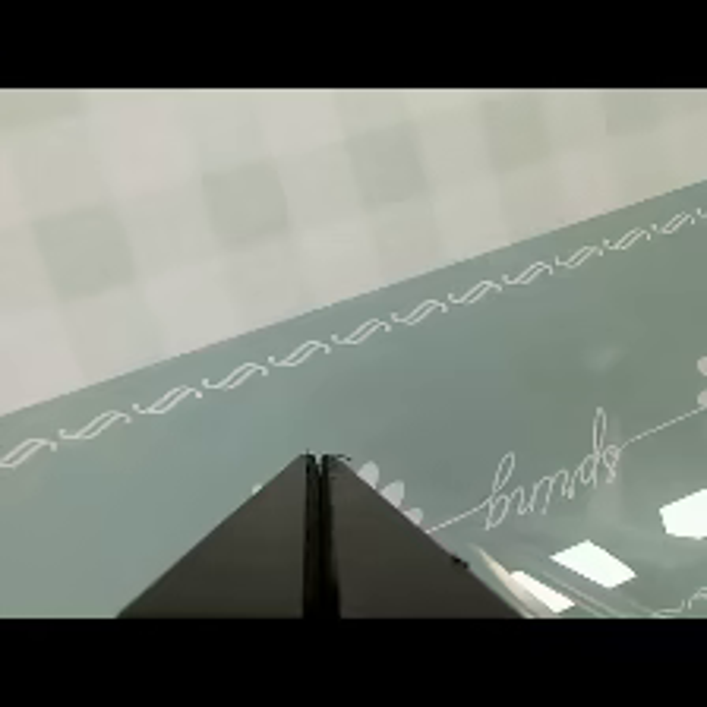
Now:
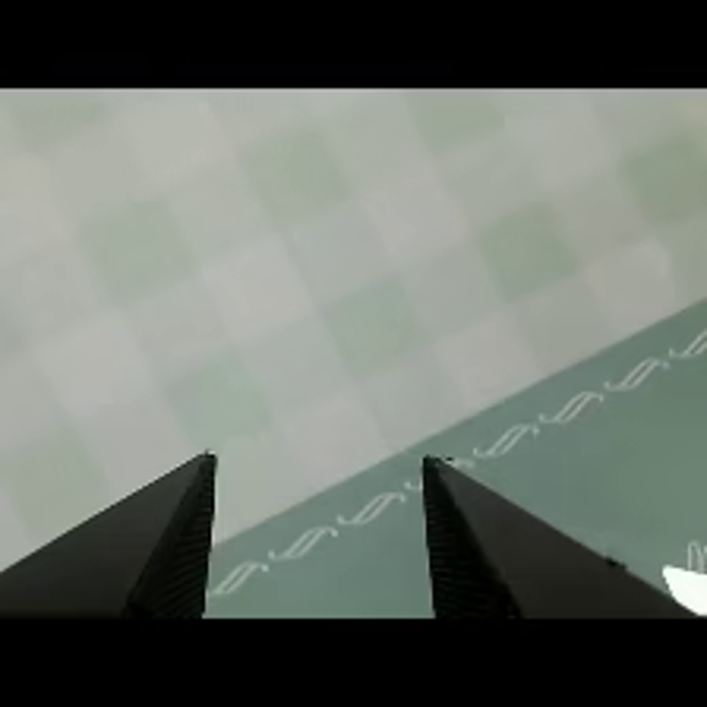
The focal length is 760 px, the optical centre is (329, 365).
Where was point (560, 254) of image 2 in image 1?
[534, 145]
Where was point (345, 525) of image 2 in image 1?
[336, 338]
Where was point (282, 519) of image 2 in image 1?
[284, 322]
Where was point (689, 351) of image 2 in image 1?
[618, 247]
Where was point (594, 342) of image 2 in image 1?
[551, 223]
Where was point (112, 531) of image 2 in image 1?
on the gripper
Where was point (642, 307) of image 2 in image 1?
[589, 203]
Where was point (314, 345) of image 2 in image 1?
[332, 174]
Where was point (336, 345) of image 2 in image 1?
[351, 178]
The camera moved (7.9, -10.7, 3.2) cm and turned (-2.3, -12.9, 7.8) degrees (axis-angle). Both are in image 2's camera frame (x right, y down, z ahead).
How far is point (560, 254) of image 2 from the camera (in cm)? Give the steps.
Match in image 1: (534, 145)
Lens distortion: small
Without the rotation = (534, 145) rotated by (2.3, 12.9, -7.8) degrees = (698, 49)
Parallax in y = 49 - 254 = -205 px
Pixels from centre = 49 - 365 = -316 px
Depth = (focal length × move down - pixels from centre × move ahead) / parallax = (760 × (-10.7) - (-316) × 3.2) / (-205) = (-8132 - (-1011.2)) / (-205) = -7120.8 / (-205) = 34.7 cm
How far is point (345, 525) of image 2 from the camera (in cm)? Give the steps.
Match in image 1: (336, 338)
Lens distortion: small
Without the rotation = (336, 338) rotated by (2.3, 12.9, -7.8) degrees = (504, 294)
Parallax in y = 294 - 525 = -231 px
Pixels from centre = 294 - 365 = -71 px
Depth = (focal length × move down - pixels from centre × move ahead) / parallax = (760 × (-10.7) - (-71) × 3.2) / (-231) = (-8132 - (-227.2)) / (-231) = -7904.8 / (-231) = 34.2 cm
